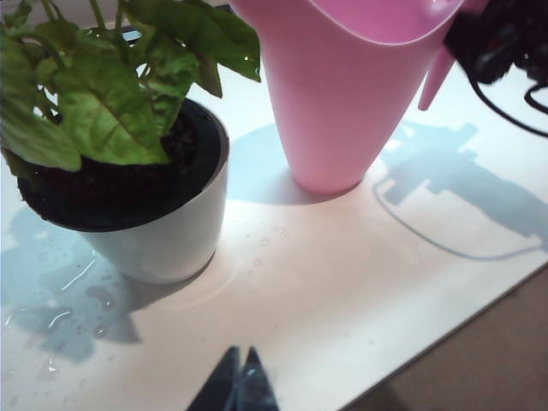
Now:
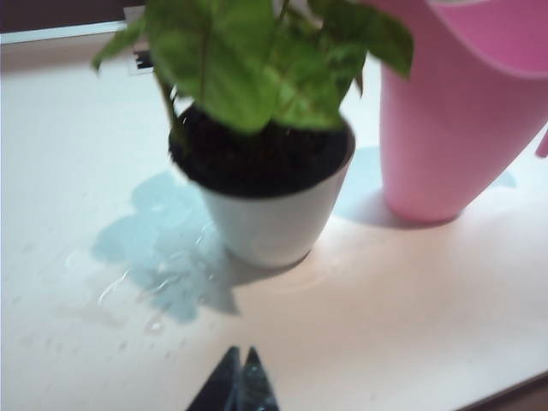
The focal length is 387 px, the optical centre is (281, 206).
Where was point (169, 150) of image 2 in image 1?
[18, 186]
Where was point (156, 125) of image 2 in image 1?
hidden
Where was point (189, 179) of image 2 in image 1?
[43, 219]
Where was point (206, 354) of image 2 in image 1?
[109, 391]
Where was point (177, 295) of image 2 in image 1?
[71, 332]
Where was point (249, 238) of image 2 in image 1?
[135, 262]
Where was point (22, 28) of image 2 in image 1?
out of view
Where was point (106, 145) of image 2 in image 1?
out of view
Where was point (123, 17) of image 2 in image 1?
out of view
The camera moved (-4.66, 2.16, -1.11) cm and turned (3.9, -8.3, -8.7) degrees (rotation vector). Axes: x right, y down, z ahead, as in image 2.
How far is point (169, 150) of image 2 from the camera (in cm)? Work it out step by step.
Match in image 1: (18, 186)
Lens distortion: small
Corrected for the turn = (18, 186) rotated by (-3.9, 8.3, 8.7) degrees = (97, 181)
Disparity in x = 97 - 169 = -72 px
Pixels from centre = 97 - 281 = -184 px
Depth = (focal length * move right - pixels from centre * move ahead) / disparity = (387 * (-4.66) - (-184) * (-1.11)) / (-72) = (-1803.42 - 204.24) / (-72) = -2007.66 / (-72) = 27.9 cm
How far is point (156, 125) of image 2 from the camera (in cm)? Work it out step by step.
Match in image 1: hidden, so can't triangulate
Estimated depth ~ 51.0 cm
